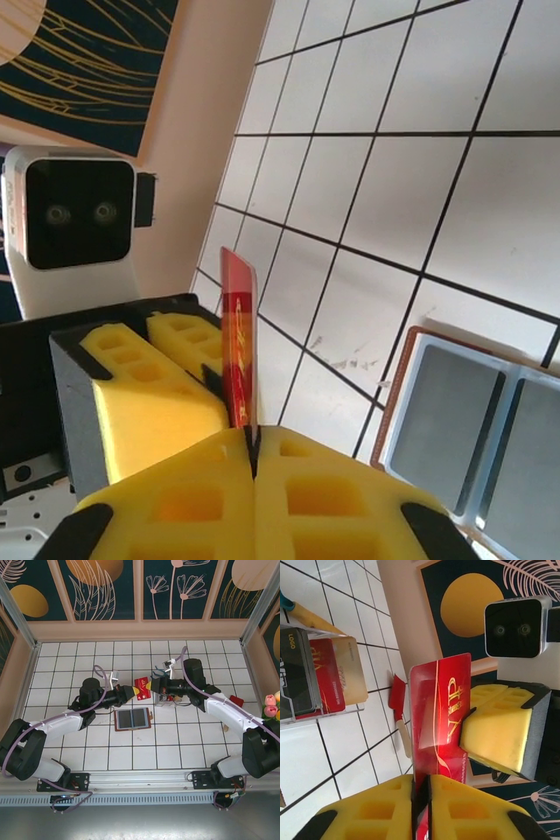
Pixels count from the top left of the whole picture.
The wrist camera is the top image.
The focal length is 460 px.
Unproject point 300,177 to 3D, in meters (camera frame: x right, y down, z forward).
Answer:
(0.021, -0.109, 0.494)

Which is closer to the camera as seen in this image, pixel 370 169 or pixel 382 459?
pixel 382 459

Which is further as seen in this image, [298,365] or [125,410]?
[298,365]

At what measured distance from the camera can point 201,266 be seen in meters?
0.673

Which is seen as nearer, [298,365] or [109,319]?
[109,319]

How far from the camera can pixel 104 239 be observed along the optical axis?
17.8 centimetres

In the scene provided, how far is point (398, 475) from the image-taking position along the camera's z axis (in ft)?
0.986

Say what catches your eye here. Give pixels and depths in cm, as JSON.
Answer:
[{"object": "card", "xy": [240, 337], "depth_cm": 8.7}]

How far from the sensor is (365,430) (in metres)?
0.349

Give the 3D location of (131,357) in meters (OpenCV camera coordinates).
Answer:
(-0.046, 0.024, 0.140)

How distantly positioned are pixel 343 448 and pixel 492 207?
0.679 ft

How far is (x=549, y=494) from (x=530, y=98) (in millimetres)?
223

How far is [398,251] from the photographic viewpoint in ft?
1.169

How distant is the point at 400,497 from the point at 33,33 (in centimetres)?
70.5

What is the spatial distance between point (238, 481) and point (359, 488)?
0.018m

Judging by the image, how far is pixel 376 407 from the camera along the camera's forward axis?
346 mm

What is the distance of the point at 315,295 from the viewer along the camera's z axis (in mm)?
432

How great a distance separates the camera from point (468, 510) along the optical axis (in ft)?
0.851
